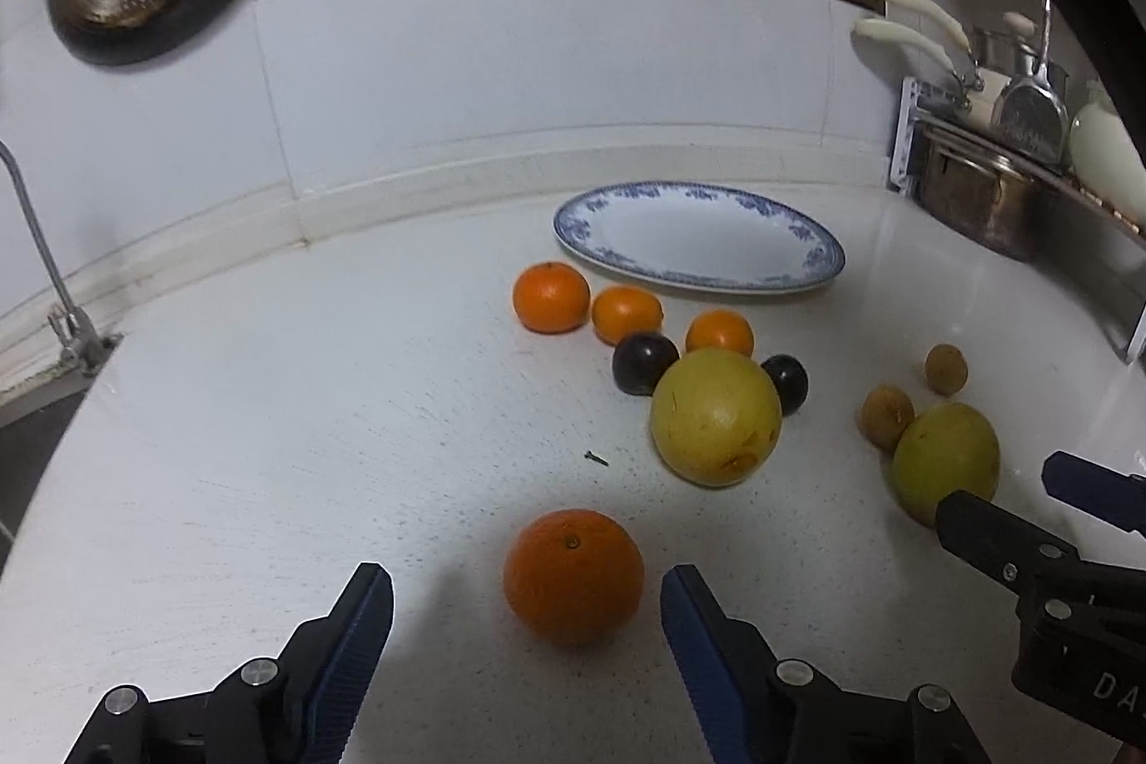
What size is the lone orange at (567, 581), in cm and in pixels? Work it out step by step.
Actual size ≈ 3.8 cm
Endpoints: (520, 621), (627, 532)
Size in the image = sqrt((627 - 520)^2 + (621 - 532)^2) = 139 px
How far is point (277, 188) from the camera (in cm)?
38.4
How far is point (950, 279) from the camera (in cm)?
30.7
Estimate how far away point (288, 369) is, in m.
0.266
